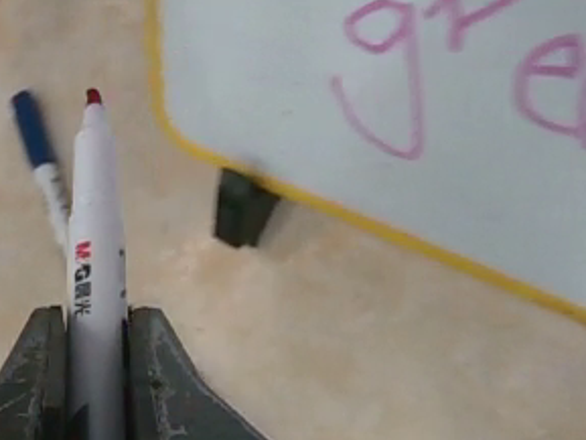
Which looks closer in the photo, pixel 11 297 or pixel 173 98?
pixel 173 98

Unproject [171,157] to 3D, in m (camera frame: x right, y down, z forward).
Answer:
(-0.053, -0.027, 0.374)

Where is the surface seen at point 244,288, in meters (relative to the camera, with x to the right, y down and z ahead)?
(-0.020, 0.027, 0.348)

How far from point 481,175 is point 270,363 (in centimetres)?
11.0

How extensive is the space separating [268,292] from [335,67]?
99 mm

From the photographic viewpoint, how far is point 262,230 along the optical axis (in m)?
0.350

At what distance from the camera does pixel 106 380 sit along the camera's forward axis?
115 millimetres

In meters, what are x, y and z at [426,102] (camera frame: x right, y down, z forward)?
(0.039, -0.036, 0.276)

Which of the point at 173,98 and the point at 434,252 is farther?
the point at 173,98

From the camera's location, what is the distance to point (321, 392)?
32.8 centimetres

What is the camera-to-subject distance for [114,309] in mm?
132

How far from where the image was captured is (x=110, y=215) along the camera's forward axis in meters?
0.150

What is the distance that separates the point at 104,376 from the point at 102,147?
0.067 meters

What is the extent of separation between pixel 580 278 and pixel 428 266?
6.0cm

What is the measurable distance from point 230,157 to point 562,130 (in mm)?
125

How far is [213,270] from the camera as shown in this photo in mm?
355

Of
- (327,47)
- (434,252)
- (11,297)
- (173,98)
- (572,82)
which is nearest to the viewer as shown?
(572,82)

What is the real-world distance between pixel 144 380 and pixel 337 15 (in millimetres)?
192

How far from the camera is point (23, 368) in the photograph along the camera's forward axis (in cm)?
10.6

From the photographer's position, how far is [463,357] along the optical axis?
12.42 inches

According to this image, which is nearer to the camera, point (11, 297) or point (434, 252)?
point (434, 252)

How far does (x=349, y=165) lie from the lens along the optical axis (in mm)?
306

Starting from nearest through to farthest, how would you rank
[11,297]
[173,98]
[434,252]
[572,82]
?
[572,82] → [434,252] → [173,98] → [11,297]
